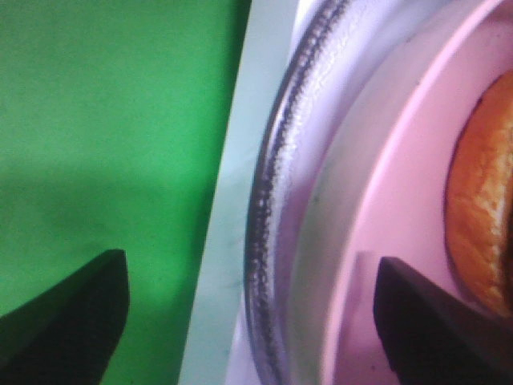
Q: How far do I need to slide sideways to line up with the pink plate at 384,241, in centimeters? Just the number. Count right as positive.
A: +4.5
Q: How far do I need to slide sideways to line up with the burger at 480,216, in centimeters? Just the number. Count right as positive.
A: +7.7
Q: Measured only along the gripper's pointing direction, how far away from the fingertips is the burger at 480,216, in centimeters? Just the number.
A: 2.3
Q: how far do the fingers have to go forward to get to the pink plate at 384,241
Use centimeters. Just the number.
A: 2.2
